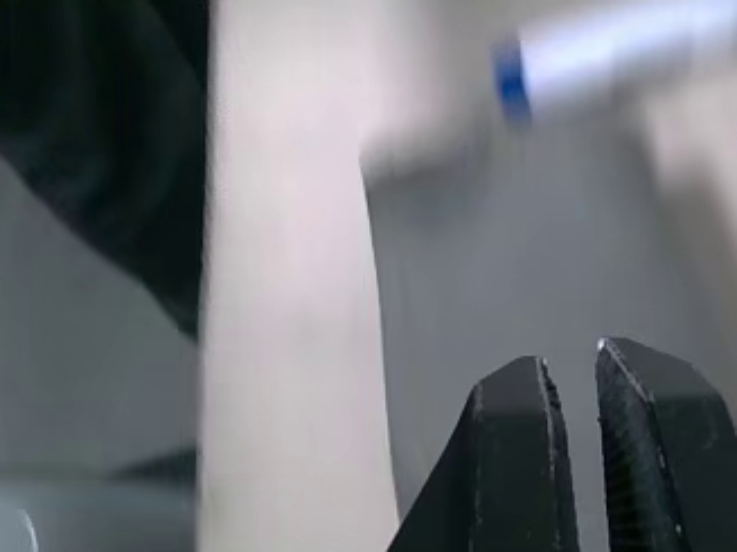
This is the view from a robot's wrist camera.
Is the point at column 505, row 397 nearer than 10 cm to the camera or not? Yes.
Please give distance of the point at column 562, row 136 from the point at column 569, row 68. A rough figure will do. About 2 cm.
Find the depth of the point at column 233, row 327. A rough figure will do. About 20 cm.
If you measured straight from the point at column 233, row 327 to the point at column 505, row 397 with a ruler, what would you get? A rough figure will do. About 13 cm.
